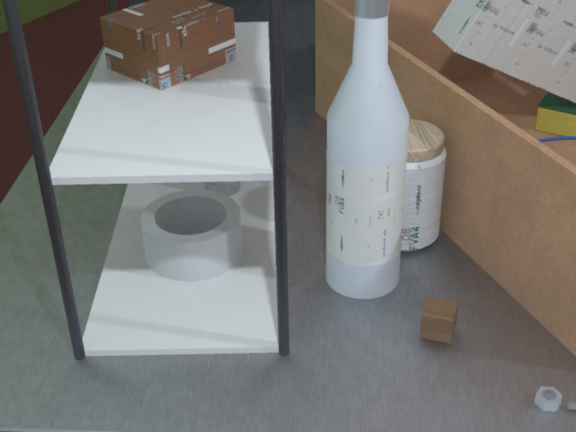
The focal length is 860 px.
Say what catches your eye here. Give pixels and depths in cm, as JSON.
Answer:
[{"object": "block", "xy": [438, 320], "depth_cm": 79.1}, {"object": "bottle", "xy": [366, 165], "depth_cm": 77.8}, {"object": "nut", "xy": [549, 394], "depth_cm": 73.8}, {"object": "box", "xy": [168, 40], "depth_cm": 81.6}]

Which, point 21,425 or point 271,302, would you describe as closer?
point 21,425

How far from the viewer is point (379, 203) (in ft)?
2.631

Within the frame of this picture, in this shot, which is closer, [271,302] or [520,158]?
[520,158]

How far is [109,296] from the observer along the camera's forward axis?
2.827ft

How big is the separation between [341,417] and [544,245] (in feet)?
0.814

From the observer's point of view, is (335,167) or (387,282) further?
(387,282)

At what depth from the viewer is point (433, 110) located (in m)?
0.920

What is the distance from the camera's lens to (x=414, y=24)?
121.2 cm

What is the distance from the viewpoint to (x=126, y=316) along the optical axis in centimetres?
83.4

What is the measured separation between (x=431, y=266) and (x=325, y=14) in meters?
0.400

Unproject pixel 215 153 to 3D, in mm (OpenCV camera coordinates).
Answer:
(-61, -53, 723)

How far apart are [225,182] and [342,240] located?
0.227m

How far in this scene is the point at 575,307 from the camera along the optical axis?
76.8cm

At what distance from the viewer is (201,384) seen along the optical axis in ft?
2.500

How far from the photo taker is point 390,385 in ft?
2.483

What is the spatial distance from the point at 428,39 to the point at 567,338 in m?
0.580

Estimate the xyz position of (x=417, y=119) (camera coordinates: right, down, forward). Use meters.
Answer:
(0.139, -0.103, 0.918)
